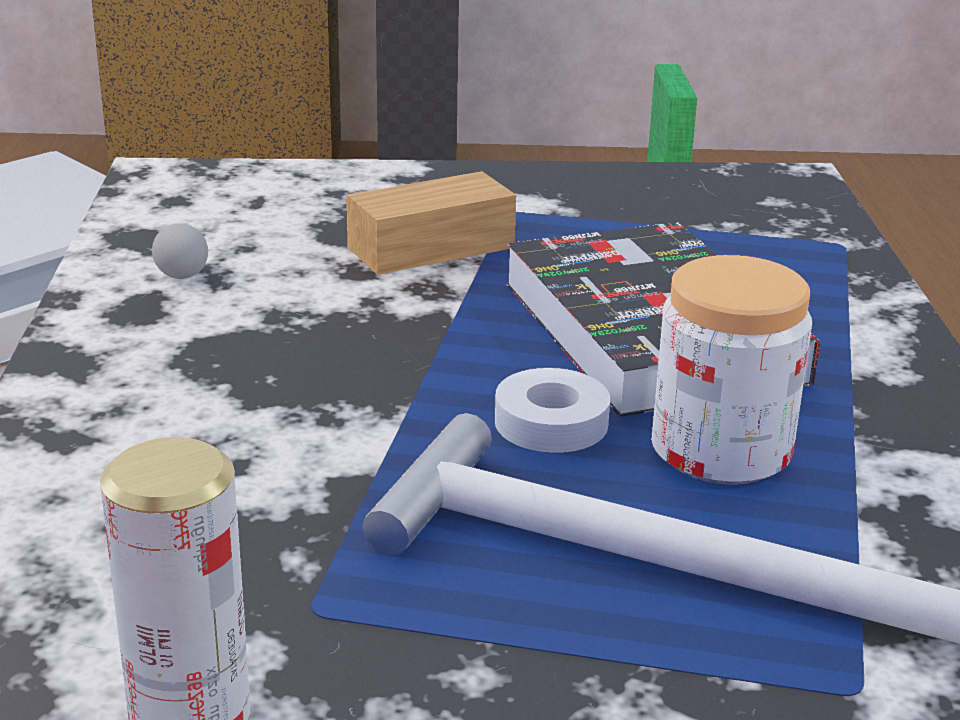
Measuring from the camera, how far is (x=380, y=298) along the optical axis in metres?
1.03

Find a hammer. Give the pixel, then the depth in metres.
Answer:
(645, 537), 0.746 metres

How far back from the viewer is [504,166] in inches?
50.06

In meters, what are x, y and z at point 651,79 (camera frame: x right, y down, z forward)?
(0.411, -0.672, 3.491)

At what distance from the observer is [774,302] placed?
784 millimetres

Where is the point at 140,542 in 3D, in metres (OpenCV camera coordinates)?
(-0.133, 0.072, 0.572)

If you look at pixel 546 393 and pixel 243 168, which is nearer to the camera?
pixel 546 393

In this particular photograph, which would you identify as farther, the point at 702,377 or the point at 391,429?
the point at 391,429

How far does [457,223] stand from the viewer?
1.08 metres

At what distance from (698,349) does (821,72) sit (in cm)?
286.1

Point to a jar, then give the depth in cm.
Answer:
[731,368], 78.6 cm

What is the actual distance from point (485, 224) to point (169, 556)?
1.845ft

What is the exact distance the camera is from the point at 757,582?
728 mm

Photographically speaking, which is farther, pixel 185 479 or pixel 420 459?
pixel 420 459

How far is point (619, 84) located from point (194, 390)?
2.72 metres

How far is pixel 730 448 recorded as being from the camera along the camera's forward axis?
0.81 m

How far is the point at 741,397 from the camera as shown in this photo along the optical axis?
0.79m

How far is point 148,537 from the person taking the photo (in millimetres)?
570

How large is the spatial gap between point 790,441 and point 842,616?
132 millimetres
